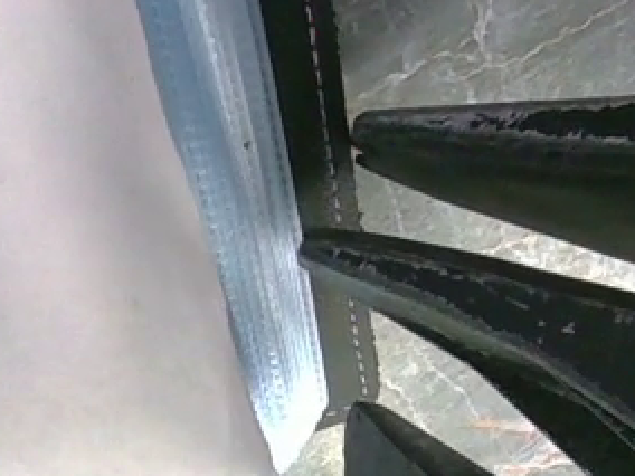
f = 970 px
Please identify which of pixel (519,255) and pixel (224,432) is nearest the camera.
pixel (224,432)

Distance of pixel (97,396) from the lens?
around 11.6 cm

How far do you reckon pixel (327,329) is from pixel (97,396)?
around 5.8 cm

Which is further off, pixel (206,59) or pixel (506,86)?
pixel (506,86)

